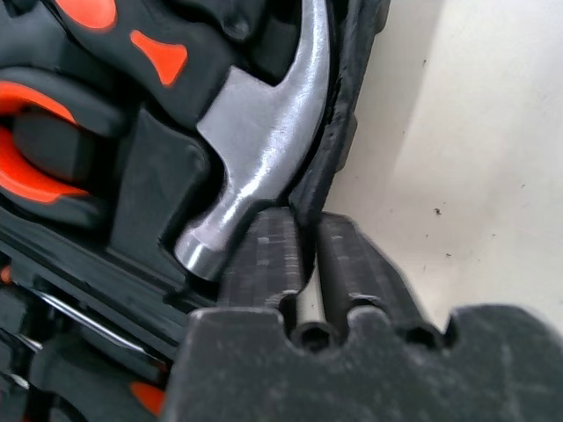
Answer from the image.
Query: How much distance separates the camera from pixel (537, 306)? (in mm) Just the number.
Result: 112
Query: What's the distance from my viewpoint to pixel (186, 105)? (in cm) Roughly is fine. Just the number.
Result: 11
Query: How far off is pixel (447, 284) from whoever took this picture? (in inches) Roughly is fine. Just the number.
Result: 5
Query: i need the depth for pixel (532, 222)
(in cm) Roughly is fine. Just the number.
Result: 11
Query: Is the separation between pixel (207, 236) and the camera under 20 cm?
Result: yes
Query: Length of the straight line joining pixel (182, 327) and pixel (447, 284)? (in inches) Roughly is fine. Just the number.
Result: 4
